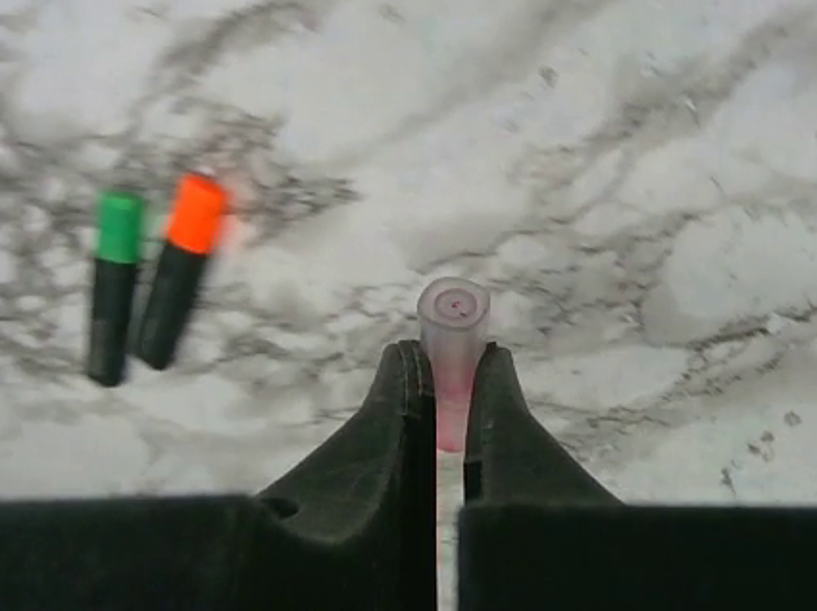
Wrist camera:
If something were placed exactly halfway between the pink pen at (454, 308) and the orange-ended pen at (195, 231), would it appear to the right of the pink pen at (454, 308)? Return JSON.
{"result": "no"}

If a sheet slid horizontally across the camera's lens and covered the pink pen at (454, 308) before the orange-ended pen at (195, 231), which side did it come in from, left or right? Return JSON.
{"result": "right"}

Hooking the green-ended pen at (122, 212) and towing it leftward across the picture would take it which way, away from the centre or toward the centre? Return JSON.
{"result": "away from the centre"}

